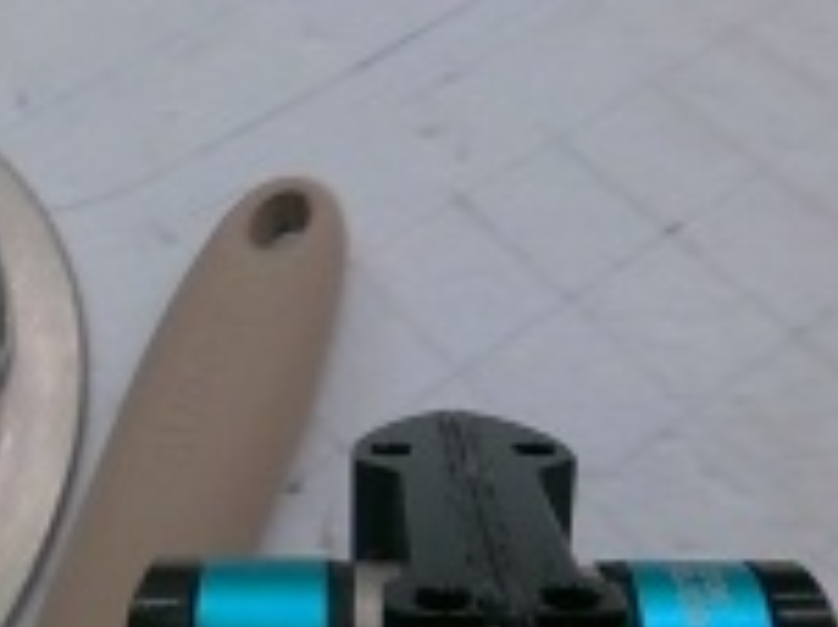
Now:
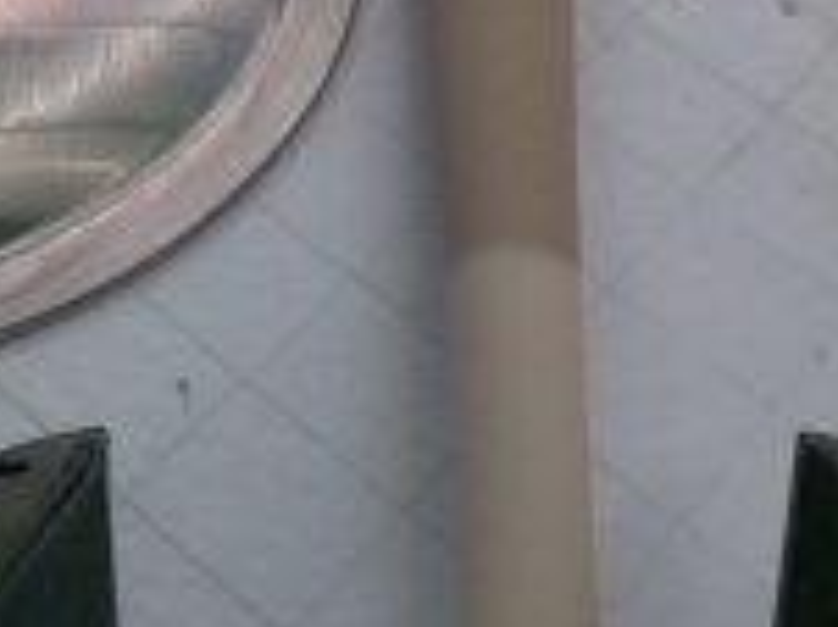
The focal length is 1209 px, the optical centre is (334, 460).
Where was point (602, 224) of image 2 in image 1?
out of view
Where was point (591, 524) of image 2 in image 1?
out of view
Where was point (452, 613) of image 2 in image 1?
out of view
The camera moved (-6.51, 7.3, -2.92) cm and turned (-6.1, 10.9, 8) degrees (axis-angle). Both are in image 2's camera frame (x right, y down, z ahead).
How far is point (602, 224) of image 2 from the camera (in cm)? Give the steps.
Match in image 1: out of view, so can't triangulate
Depth ~ 15.1 cm
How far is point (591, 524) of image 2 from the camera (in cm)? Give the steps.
Match in image 1: out of view, so can't triangulate
Depth ~ 13.1 cm
